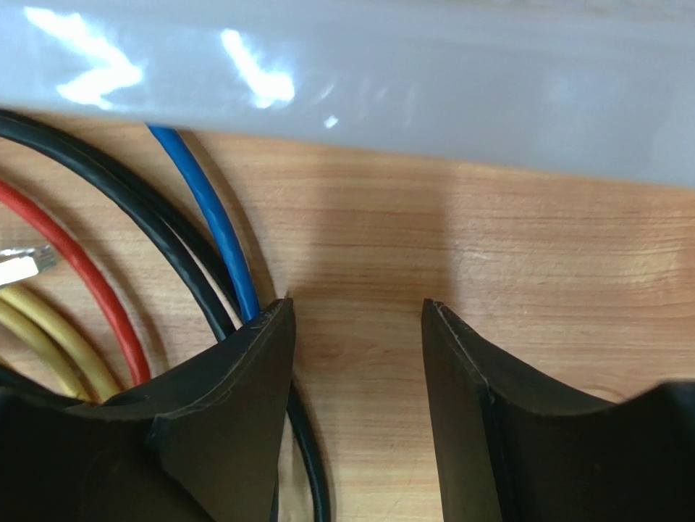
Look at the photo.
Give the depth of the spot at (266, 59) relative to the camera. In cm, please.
14.2 cm
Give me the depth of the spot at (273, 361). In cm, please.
11.6 cm
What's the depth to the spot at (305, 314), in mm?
154 mm
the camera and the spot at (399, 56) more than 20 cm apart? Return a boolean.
false
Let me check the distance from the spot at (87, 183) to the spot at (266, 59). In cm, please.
7.0 cm
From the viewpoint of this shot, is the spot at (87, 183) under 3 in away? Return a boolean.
false
